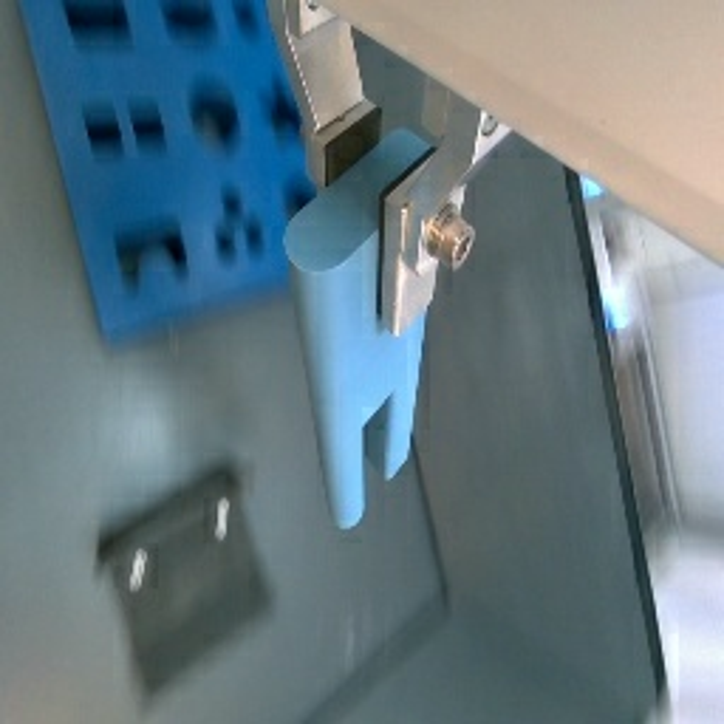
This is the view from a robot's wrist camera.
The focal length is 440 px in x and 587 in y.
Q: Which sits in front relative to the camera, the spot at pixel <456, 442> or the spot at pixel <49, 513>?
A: the spot at pixel <49, 513>
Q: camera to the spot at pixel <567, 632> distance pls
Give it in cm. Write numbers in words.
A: fifty centimetres
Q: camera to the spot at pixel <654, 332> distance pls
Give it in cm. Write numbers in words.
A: seventy-nine centimetres
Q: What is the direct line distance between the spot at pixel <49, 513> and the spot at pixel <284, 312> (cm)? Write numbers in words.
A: twenty-four centimetres
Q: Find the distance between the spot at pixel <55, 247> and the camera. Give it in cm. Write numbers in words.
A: thirty-six centimetres
